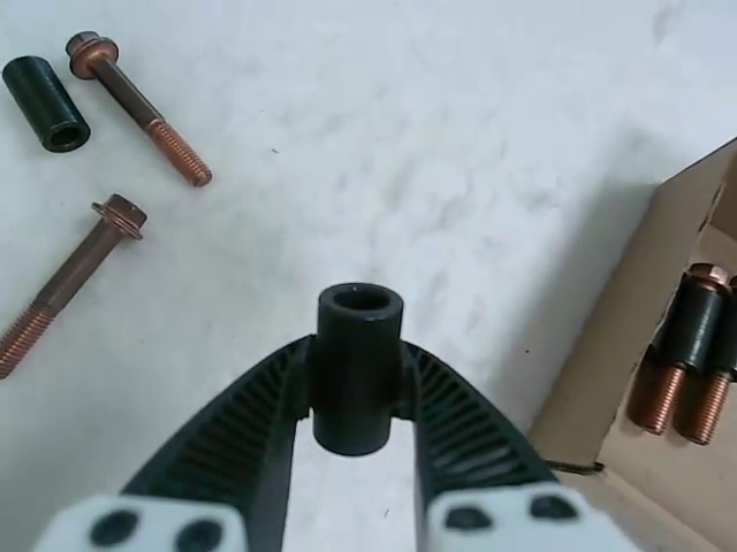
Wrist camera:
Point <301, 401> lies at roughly 12.0 cm from the camera.
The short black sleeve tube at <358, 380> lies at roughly 11.9 cm from the camera.
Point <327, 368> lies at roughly 12.1 cm from the camera.
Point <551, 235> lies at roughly 22.7 cm from the camera.
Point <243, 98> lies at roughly 22.4 cm from the camera.
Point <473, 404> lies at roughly 10.4 cm from the camera.
